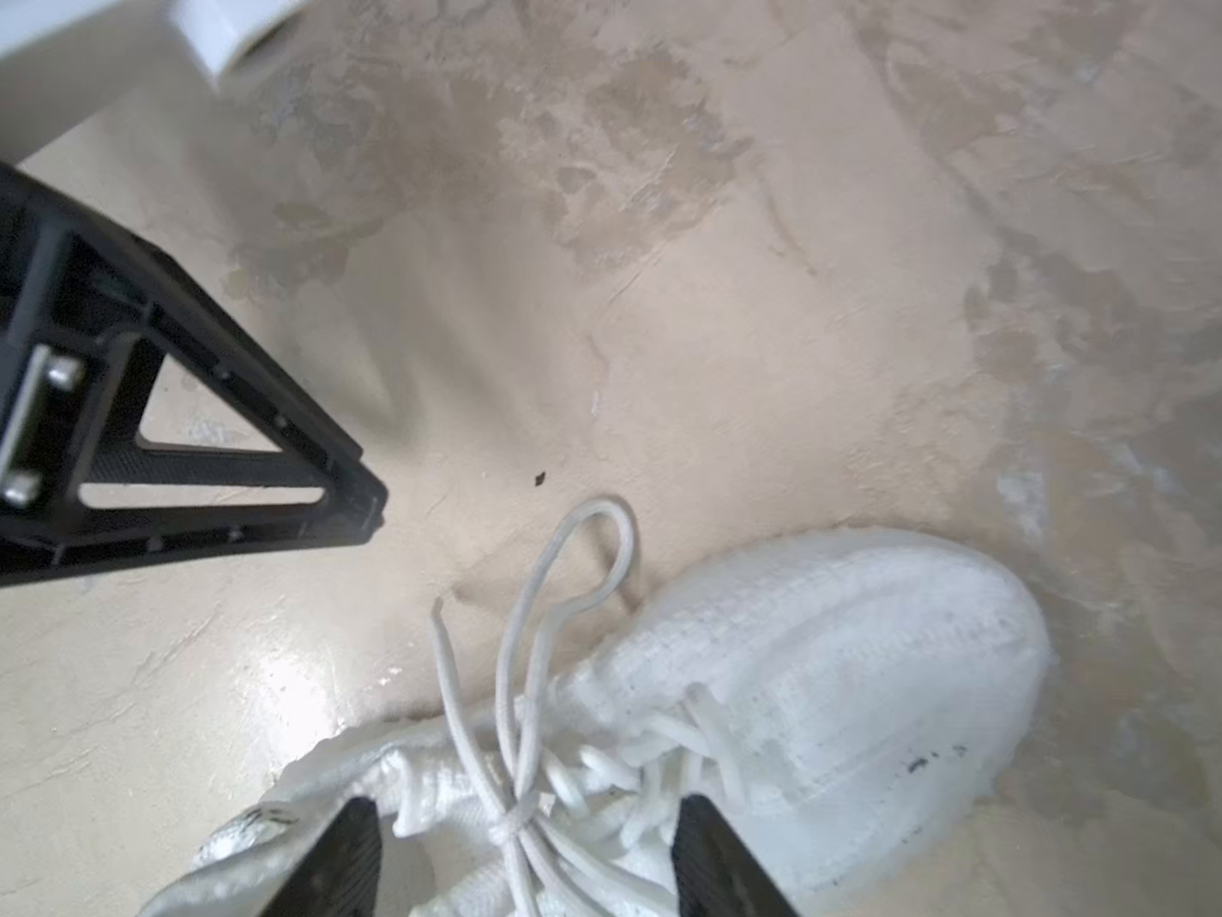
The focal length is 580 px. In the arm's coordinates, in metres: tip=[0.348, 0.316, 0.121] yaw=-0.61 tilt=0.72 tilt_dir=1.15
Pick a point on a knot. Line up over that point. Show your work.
Knot: at (504, 830)
Spot straight below the gripper: (554, 776)
Error right in the picture: about -0.010 m
Error up in the picture: about -0.010 m
Picture right, in the arm's axes = (cos(yaw), sin(yaw)) = (cos(-0.61), sin(-0.61)) = (0.820, -0.573)
Picture up, in the arm's axes = (-sin(yaw), cos(yaw)) = (0.573, 0.820)
Move = error right * picture right + error up * picture up = -0.010 * (0.820, -0.573) + (-0.010) * (0.573, 0.820) = (-0.014, -0.002) m
Target = tip + move = (0.348, 0.316) + (-0.014, -0.002) = (0.334, 0.314) m
Distance to move = sqrt((-0.014)^2 + (-0.002)^2) = 0.014 m
Lined up already (within 0.02 m)? 0.014 < 0.02, so yes
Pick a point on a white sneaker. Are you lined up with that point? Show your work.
White sneaker: at (819, 684)
Spot straight below the gripper: (554, 776)
Error right in the picture: about 0.070 m
Error up in the picture: about 0.018 m
Picture right, in the arm's axes = (cos(yaw), sin(yaw)) = (cos(-0.61), sin(-0.61)) = (0.820, -0.573)
Picture up, in the arm's axes = (-sin(yaw), cos(yaw)) = (0.573, 0.820)
Move = error right * picture right + error up * picture up = 0.070 * (0.820, -0.573) + 0.018 * (0.573, 0.820) = (0.068, -0.025) m
Target = tip + move = (0.348, 0.316) + (0.068, -0.025) = (0.416, 0.291) m
Distance to move = sqrt(0.068^2 + (-0.025)^2) = 0.072 m
Lined up (within 0.02 m)? 0.072 >= 0.02, so no
